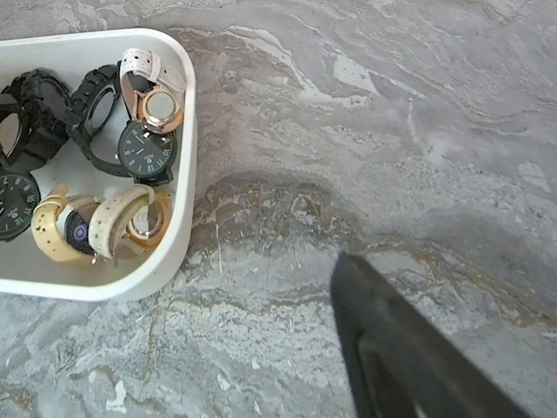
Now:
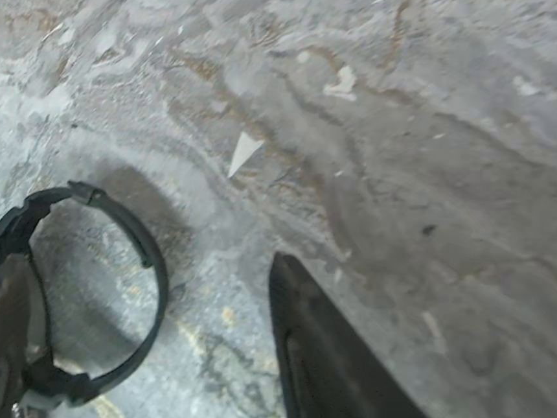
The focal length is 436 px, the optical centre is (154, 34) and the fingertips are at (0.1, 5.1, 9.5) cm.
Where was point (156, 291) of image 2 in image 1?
out of view
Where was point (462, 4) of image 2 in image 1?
[186, 317]
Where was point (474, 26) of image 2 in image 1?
[193, 336]
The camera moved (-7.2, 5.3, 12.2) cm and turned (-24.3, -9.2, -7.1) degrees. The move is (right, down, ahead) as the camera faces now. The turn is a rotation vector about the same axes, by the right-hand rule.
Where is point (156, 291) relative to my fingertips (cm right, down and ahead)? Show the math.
In image 1: out of view, so can't triangulate
Estimated depth ≈ 18.6 cm
Right of the camera ≈ 0.1 cm
Down from the camera ≈ 10.2 cm
From the fingertips = (right, down, depth) - fingertips = (0.1, 10.2, 18.6) - (0.1, 5.1, 9.5) = (0.0, 5.1, 9.1) cm
If I closed now, would that point be between the fingertips? no
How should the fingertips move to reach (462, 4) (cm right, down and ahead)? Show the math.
In image 1: (186, 317)
Lens distortion: small
With the camera's turn undone = (186, 317) rotated by (24.3, 9.2, 7.1) degrees = (228, 109)
Disparity in x = 228 - 462 = -234 px
Pixels from centre = 228 - 154 = 74 px
Depth = (focal length × move right - pixels from centre × move ahead) / disparity = (436 × (-7.2) - 74 × 12.2) / (-234) = (-3139.2 - 902.8) / (-234) = -4042 / (-234) = 17.3 cm
Right of the camera = (x - centre x) × depth / focal length = (462 - 154) × 17.3 / 436 = 12.2 cm
Down from the camera = (y - centre y) × depth / focal length = (4 - 34) × 17.3 / 436 = -1.2 cm
From the fingertips = (right, down, depth) - fingertips = (12.2, -1.2, 17.3) - (0.1, 5.1, 9.5) = (12.1, -6.3, 7.8) cm
If I closed now, would that point be between the fingertips? no
